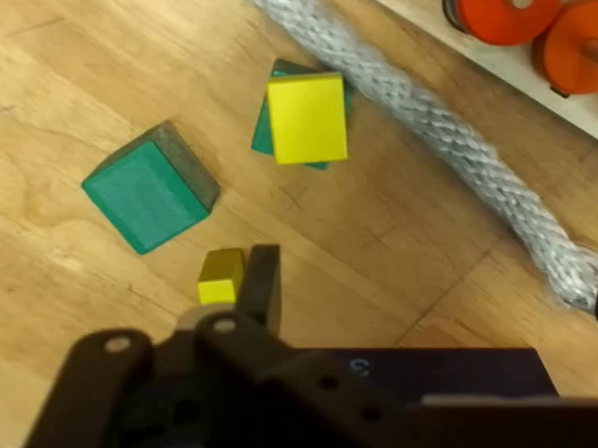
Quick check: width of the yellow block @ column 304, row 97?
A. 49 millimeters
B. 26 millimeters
B
